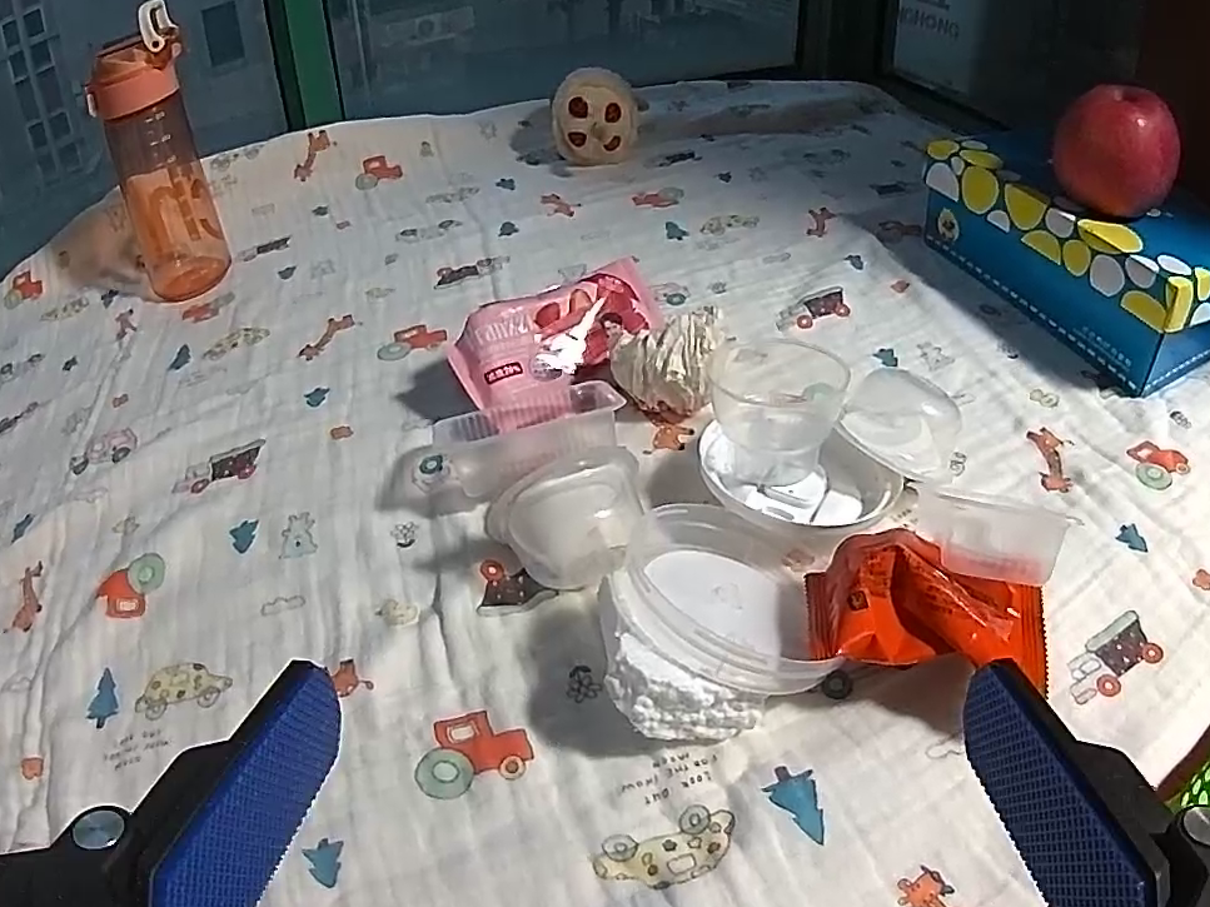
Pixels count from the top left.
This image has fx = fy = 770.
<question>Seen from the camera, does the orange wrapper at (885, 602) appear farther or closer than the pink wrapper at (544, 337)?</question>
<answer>closer</answer>
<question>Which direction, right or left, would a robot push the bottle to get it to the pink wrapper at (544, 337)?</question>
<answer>right</answer>
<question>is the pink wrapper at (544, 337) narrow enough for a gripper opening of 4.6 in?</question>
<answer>Yes</answer>
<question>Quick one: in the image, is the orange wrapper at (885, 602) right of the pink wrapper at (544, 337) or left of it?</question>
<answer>right</answer>
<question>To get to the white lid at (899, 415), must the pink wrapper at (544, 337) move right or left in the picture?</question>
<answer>right</answer>
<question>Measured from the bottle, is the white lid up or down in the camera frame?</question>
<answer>down</answer>
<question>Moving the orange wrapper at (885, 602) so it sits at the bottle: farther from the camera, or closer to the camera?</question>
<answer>farther</answer>
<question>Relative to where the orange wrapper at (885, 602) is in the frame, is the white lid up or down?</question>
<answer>up</answer>
